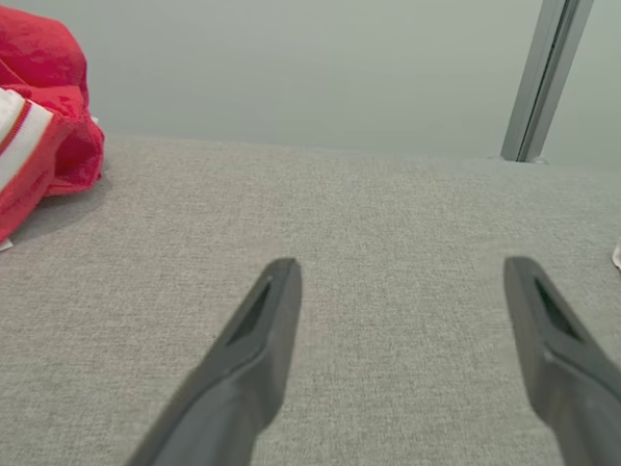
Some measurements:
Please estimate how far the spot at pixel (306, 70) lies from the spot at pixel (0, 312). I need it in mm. ~502 mm
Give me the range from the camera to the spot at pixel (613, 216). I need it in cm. ~32.8 cm
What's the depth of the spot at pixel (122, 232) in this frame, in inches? ~11.6 in
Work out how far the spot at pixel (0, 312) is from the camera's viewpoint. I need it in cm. ~24.5 cm
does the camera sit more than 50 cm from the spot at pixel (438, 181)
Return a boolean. false
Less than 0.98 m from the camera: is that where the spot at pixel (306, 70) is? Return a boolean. true
